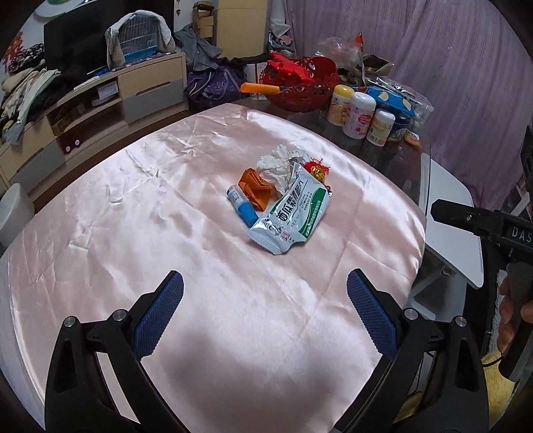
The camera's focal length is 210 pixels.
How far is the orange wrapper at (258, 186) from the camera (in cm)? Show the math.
Actual span ≈ 3.1 cm
Edges: (247, 198), (264, 180)
Span in the image = √((264 - 247)² + (198 - 180)²) = 25 px
Depth = focal length · actual span / span in the image = 210 · 3.1 / 25 = 26.0 cm
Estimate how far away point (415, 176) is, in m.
0.370
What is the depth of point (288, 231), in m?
0.220
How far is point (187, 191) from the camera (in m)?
0.266
